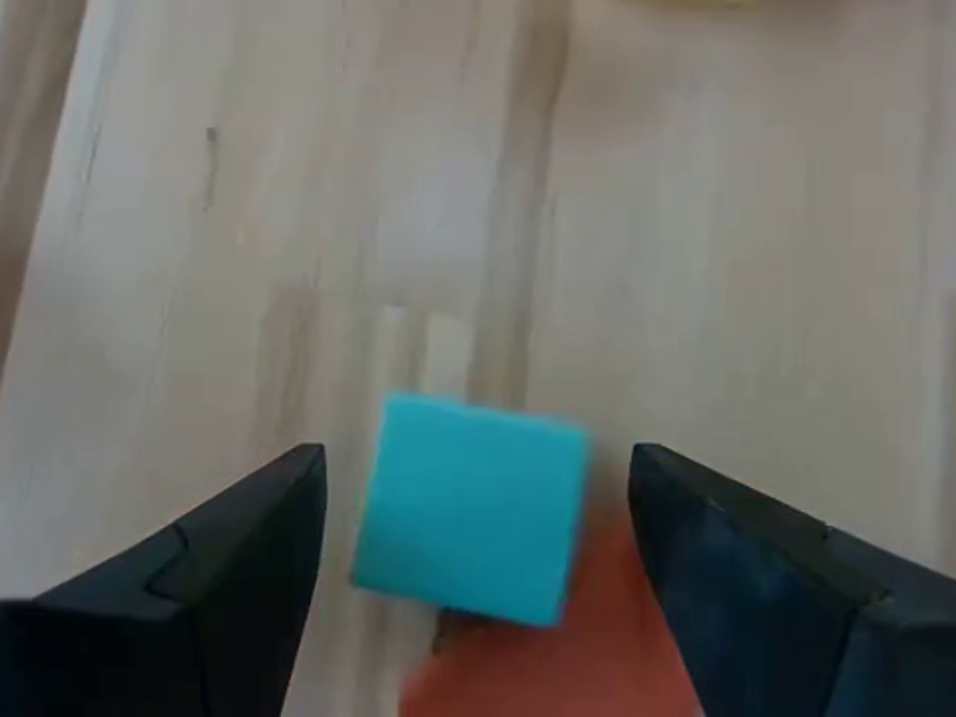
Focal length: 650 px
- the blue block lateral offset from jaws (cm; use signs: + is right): -0.3
